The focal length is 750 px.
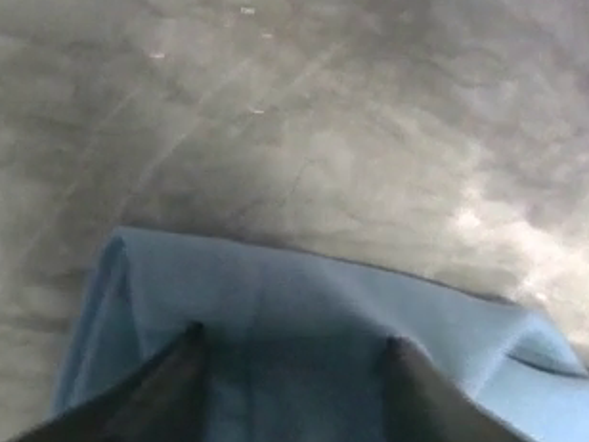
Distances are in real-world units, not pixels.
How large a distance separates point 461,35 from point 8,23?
90 mm

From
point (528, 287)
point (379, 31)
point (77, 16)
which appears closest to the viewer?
point (77, 16)

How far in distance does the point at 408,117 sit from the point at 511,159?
30 mm

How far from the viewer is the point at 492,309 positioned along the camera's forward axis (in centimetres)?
18.1

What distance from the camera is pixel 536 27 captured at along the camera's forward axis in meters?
0.168

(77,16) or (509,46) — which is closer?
(77,16)

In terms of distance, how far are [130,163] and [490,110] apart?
0.265ft

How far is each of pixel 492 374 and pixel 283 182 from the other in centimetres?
7.3

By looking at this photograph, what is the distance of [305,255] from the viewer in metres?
0.159

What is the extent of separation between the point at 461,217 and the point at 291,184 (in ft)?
0.144

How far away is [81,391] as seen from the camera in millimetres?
147

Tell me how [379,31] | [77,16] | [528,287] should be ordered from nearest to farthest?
[77,16], [379,31], [528,287]

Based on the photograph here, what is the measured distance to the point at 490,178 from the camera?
17.3 cm

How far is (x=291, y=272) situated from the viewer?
156mm

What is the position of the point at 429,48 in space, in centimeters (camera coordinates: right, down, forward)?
(2.9, -3.6, 15.9)

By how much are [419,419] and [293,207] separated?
0.223 ft

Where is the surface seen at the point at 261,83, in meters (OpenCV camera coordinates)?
(-0.006, -0.027, 0.147)

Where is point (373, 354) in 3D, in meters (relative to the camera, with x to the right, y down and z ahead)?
(0.018, 0.030, 0.164)

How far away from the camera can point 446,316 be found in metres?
0.174

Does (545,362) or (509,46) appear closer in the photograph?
(509,46)

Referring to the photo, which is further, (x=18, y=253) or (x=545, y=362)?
(x=545, y=362)

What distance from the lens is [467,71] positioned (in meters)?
0.164

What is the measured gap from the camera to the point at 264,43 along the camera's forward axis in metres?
0.146
